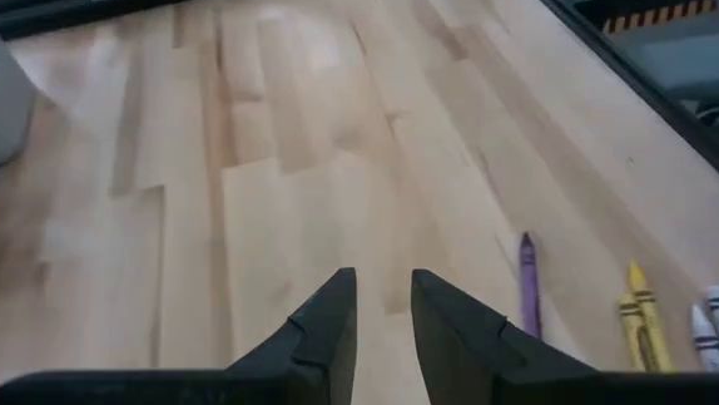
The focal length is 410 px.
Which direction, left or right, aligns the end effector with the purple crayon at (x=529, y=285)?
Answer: Right, judging by the image.
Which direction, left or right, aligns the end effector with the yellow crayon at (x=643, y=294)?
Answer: Right, judging by the image.
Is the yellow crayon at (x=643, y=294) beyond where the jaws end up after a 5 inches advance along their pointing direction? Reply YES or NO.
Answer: NO.
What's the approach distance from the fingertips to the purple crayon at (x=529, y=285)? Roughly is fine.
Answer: Estimated 0.10 meters.
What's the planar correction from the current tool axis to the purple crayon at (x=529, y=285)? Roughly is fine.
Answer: It's 0.09 meters right and 0.06 meters down.
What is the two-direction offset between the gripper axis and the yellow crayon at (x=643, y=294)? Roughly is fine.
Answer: You'd move 0.14 meters right and 0.06 meters down.
